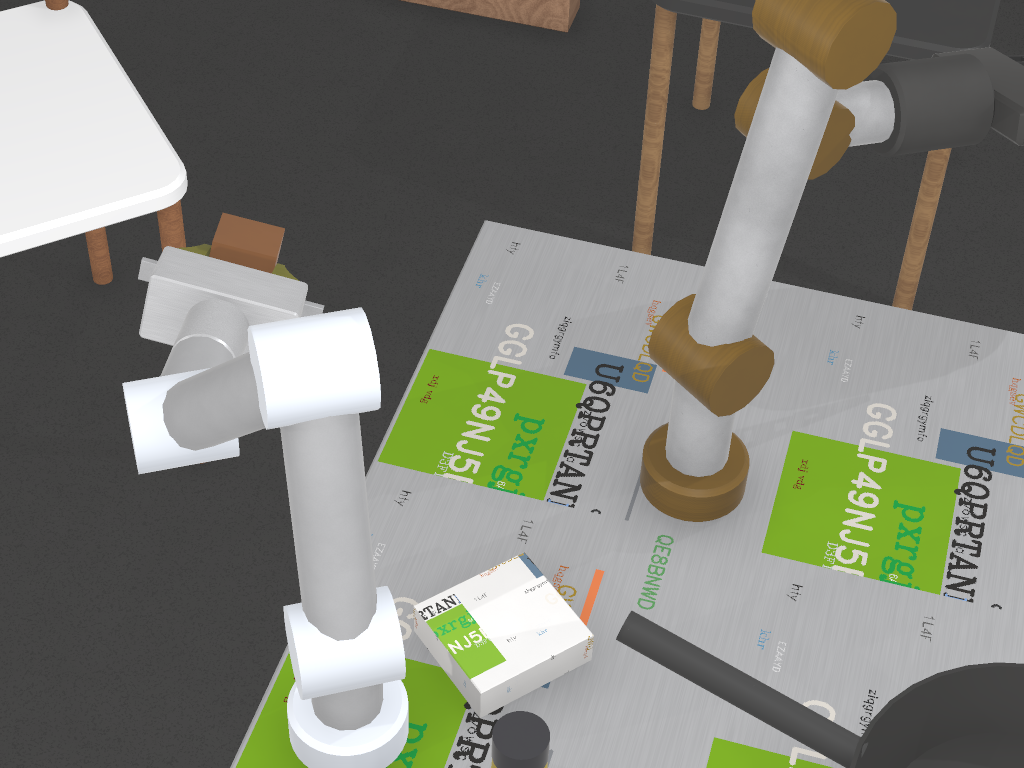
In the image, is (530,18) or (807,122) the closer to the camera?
(807,122)

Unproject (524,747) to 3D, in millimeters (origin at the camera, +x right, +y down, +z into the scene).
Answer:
(6, 187, 975)

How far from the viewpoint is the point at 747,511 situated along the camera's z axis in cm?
139.8

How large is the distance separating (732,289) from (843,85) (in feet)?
0.542

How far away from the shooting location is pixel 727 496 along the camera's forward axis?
137.4 cm

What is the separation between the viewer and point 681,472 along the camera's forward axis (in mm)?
1376

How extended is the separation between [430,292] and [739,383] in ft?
4.668

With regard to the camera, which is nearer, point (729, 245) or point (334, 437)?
point (334, 437)

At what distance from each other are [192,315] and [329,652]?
0.281m

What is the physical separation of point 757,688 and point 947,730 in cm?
14.0

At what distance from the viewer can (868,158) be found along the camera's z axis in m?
2.933

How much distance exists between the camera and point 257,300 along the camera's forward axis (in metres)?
1.323

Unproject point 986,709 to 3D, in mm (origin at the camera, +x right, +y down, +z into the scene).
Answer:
(314, 216, 1257)

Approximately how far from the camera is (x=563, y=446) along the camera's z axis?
4.719 ft

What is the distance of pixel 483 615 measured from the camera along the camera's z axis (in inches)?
50.66

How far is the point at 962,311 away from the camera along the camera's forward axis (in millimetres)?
2694

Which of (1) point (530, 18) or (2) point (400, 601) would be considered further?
(1) point (530, 18)
